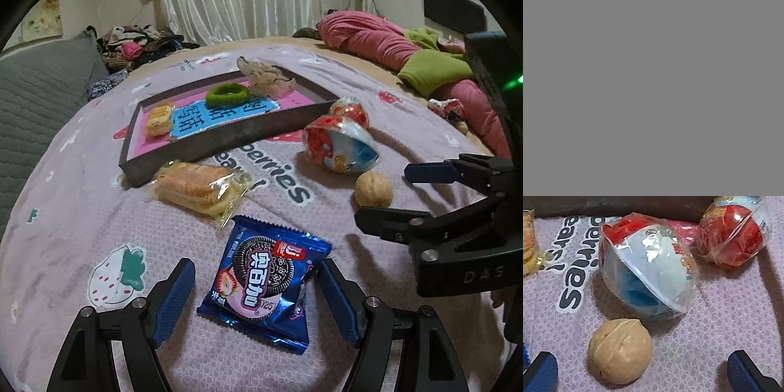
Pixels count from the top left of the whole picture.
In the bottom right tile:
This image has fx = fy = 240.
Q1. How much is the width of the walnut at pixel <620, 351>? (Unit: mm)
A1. Probably around 33 millimetres.

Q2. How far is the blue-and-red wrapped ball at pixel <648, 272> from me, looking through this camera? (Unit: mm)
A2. The blue-and-red wrapped ball at pixel <648, 272> sits about 116 millimetres away.

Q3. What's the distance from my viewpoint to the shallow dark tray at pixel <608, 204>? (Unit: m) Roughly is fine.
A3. Roughly 0.22 metres.

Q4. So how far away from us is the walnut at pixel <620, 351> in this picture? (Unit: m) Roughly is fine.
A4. The depth is 0.11 metres.

